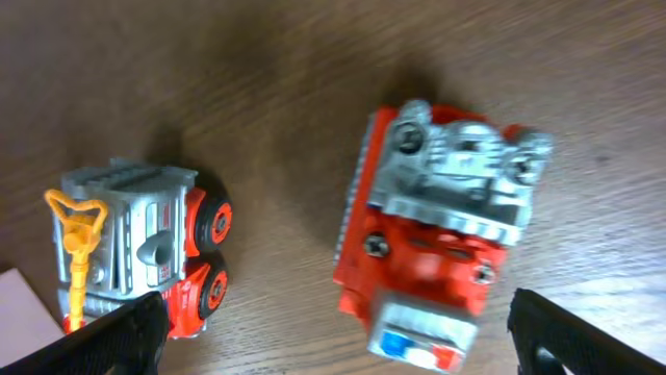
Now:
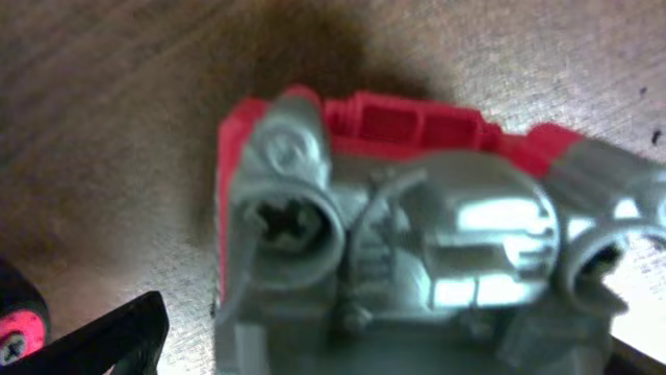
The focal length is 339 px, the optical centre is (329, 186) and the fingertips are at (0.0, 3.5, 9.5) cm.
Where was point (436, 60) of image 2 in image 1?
[476, 101]
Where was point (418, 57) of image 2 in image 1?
[467, 98]
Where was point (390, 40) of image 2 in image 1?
[453, 88]
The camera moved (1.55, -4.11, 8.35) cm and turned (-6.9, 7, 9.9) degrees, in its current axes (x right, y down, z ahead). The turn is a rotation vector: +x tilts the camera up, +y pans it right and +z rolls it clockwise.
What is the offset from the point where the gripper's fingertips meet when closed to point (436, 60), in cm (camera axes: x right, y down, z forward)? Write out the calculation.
Match in image 1: (476, 101)
Lens distortion: small
Corrected for the turn = (476, 101) rotated by (6.9, -7, -9.9) degrees = (414, 40)
Parallax in x = 414 - 436 = -22 px
Pixels from centre = 414 - 329 = 85 px
Depth = (focal length * move right - pixels from centre * move ahead) / parallax = (339 * 1.55 - 85 * 8.35) / (-22) = (525.45 - 709.75) / (-22) = -184.3 / (-22) = 8.4 cm
Right of the camera = (x - centre x) * depth / focal length = (436 - 329) * 8.4 / 339 = 2.7 cm
Down from the camera = (y - centre y) * depth / focal length = (60 - 186) * 8.4 / 339 = -3.1 cm
Offset = (right, down, depth) - fingertips = (2.7, -3.1, 8.4) - (0.0, 3.5, 9.5) = (2.7, -6.6, -1.1) cm
Between the fingers? no
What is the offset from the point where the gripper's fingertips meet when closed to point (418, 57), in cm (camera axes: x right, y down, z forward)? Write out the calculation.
Match in image 1: (467, 98)
Lens distortion: small, but the point shifts too little to triangulate reliably
Estimated depth: about 8.6 cm
Right of the camera = (x - centre x) * depth / focal length = (418 - 329) * 8.6 / 339 = 2.3 cm
Down from the camera = (y - centre y) * depth / focal length = (57 - 186) * 8.6 / 339 = -3.3 cm
Offset = (right, down, depth) - fingertips = (2.3, -3.3, 8.6) - (0.0, 3.5, 9.5) = (2.3, -6.8, -0.9) cm
Between the fingers? no
